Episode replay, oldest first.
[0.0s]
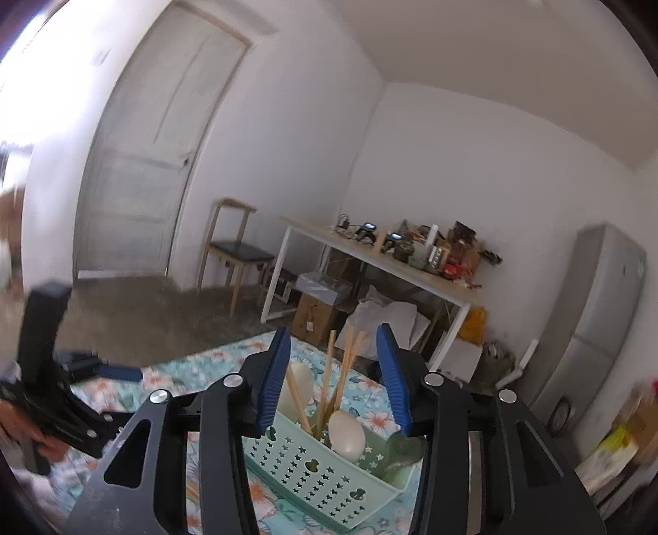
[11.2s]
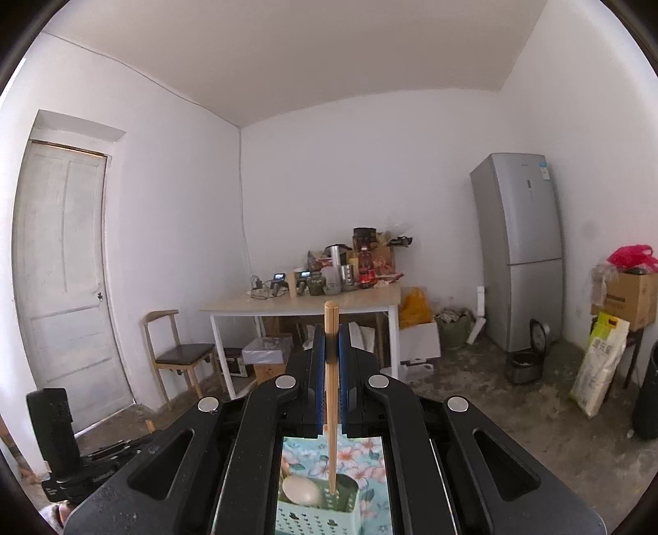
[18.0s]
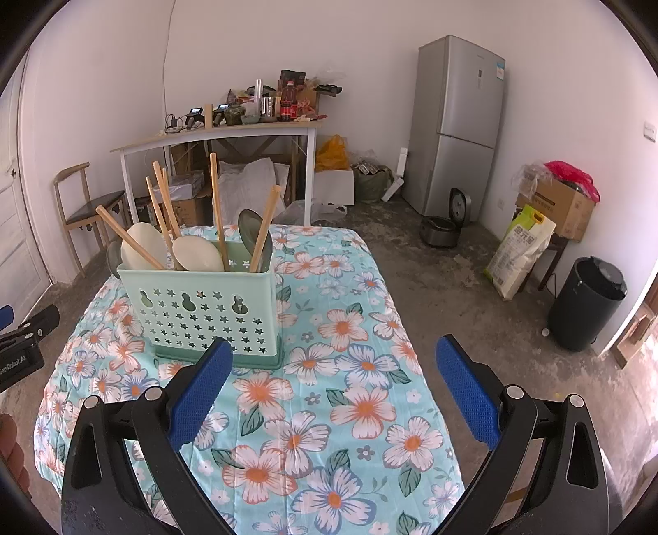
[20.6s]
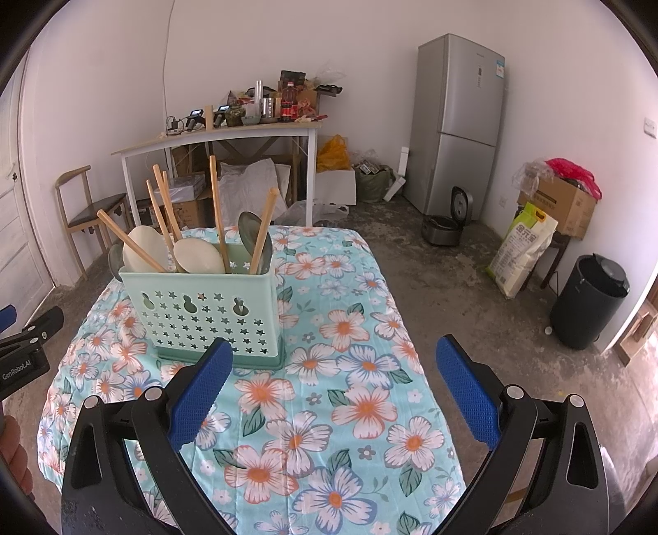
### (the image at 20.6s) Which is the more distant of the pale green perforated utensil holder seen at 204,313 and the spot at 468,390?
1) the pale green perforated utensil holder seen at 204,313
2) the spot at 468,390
1)

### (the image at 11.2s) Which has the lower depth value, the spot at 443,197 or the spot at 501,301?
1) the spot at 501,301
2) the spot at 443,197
1)

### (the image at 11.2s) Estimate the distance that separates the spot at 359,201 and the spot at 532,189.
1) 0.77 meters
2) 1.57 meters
2)

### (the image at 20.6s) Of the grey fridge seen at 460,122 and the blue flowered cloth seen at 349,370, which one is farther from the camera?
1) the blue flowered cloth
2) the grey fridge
2)

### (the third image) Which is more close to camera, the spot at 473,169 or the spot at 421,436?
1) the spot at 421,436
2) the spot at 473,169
1)

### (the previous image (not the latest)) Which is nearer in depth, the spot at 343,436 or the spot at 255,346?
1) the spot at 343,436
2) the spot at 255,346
1)

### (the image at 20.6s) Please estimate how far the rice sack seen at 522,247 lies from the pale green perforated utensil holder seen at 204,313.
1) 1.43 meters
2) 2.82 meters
1)

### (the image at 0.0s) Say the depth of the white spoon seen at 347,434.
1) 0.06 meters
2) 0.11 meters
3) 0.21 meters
3)

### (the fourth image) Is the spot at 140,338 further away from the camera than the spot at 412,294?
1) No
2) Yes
1)

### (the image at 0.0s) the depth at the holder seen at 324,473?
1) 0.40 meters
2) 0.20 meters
2)

